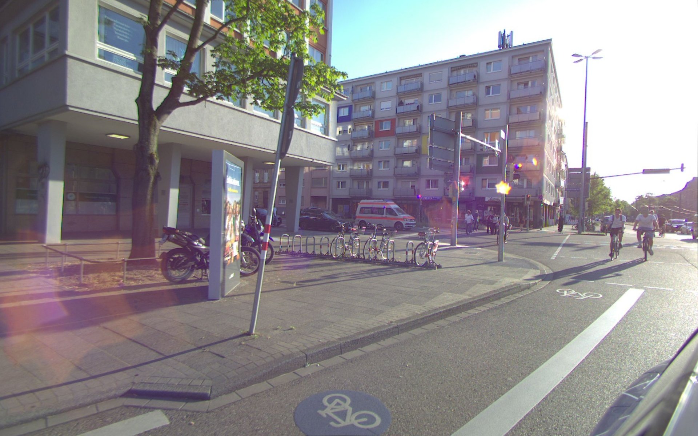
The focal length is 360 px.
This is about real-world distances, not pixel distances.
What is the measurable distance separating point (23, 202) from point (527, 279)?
18.8 metres

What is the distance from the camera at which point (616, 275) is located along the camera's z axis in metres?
9.23

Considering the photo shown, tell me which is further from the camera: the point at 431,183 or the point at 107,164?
the point at 431,183

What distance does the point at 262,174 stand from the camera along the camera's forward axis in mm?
66449

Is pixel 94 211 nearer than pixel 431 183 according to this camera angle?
Yes

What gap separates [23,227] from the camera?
15.0 m

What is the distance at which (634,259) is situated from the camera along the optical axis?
1231 centimetres

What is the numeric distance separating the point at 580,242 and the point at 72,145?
2534 centimetres

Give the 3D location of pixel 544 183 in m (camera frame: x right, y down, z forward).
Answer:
(22.90, -3.31, 41.30)

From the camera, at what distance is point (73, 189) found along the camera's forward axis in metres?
17.1

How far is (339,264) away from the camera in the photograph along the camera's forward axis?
985 cm

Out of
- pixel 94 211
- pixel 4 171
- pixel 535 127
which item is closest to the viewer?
pixel 4 171

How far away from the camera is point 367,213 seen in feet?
100

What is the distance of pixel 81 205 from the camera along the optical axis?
54.9 feet

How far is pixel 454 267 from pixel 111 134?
13686 millimetres

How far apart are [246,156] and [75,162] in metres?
7.54

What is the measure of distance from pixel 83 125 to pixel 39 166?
1.99m

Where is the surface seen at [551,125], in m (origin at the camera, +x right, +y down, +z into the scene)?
(25.54, -10.55, 44.51)

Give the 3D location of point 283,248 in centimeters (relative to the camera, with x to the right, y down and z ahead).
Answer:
(-242, 133, 1433)

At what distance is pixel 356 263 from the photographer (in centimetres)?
1003

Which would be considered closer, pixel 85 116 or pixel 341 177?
pixel 85 116

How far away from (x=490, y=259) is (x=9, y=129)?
18.5m

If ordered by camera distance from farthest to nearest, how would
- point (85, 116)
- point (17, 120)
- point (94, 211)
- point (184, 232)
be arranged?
point (94, 211), point (17, 120), point (85, 116), point (184, 232)
